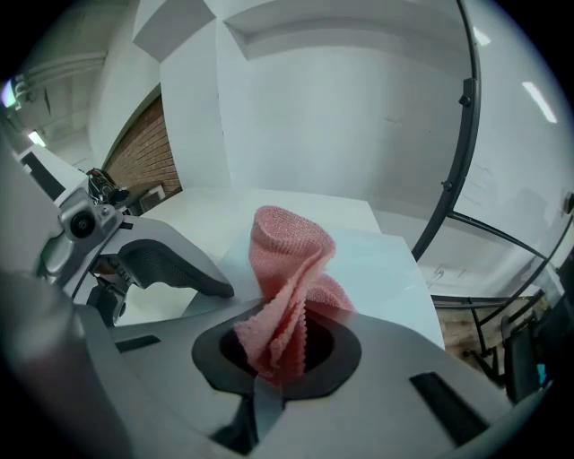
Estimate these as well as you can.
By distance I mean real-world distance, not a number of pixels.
The Euclidean distance from point <365, 242> to point <283, 177> measures 0.53 meters.
The Euclidean distance from point <319, 212> to point <294, 123> measures 0.40 meters.
The Euclidean distance from point <319, 154> to point <343, 243> measures 0.47 meters.
The depth gap between point <343, 243> and the farther point <397, 164> is 0.25 meters.
In this photo, of point <319, 212> and point <294, 123>, the more distant one is point <294, 123>.
Point <283, 177> appears at a camera distance of 0.61 meters.
Point <319, 154> appears at a camera distance of 0.50 meters.
